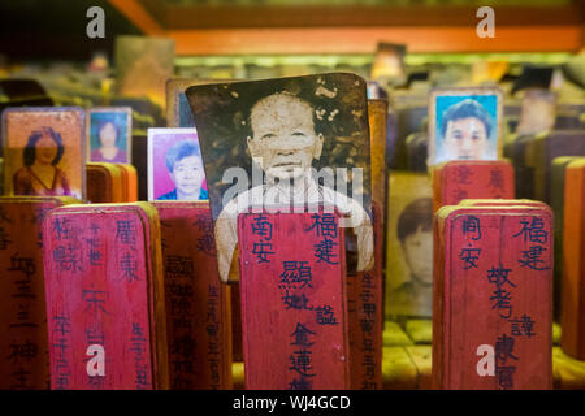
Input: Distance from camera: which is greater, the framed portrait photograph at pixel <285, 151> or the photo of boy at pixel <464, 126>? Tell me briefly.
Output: I think the photo of boy.
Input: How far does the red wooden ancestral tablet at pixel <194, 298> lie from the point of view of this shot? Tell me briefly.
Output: I'd say 45.9 centimeters.
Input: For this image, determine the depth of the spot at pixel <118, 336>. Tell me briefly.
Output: It's about 40.6 centimeters away.
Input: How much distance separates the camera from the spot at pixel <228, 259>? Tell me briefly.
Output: Somewhere near 43.1 centimeters.
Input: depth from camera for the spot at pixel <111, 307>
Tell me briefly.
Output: Roughly 40.6 centimeters from the viewpoint.
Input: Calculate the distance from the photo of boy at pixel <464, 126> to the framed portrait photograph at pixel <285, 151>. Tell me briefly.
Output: Best guess: 20.4 centimeters.
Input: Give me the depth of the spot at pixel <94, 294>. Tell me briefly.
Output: Approximately 40.7 centimeters.
